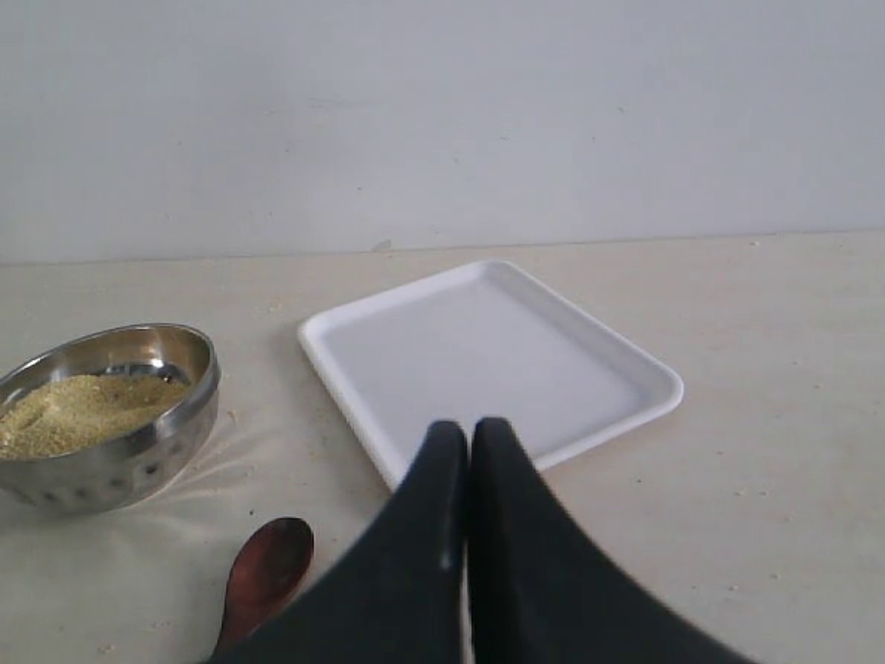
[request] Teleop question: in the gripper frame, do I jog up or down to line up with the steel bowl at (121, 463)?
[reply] down
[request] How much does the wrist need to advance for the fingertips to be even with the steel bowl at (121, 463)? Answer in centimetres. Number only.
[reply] 23.7
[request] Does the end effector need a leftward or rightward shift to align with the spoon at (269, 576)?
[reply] left
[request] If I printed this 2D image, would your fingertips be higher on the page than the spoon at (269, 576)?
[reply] yes
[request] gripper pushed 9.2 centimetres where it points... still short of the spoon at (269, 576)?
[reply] yes
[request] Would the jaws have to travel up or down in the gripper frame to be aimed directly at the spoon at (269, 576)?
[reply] down
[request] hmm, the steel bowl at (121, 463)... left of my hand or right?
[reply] left
